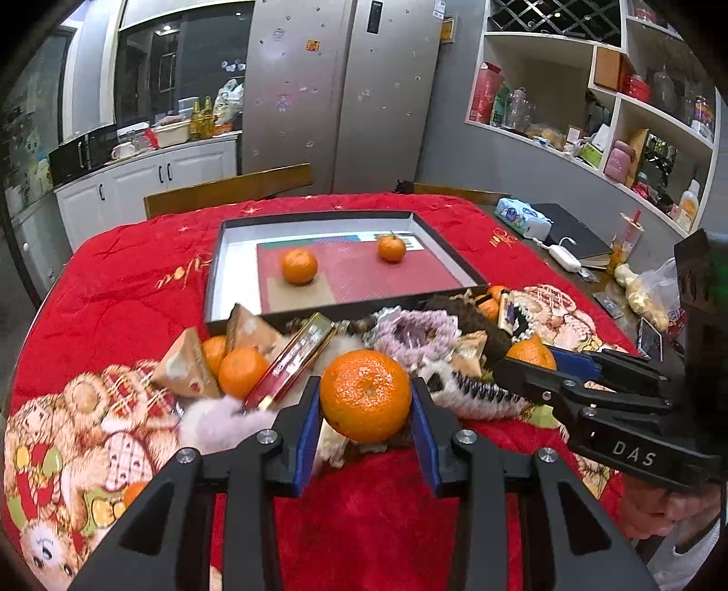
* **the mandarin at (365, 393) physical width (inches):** 1.4
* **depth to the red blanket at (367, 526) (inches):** 5.8
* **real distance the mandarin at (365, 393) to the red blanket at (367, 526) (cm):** 12.6
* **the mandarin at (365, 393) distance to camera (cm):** 9.9
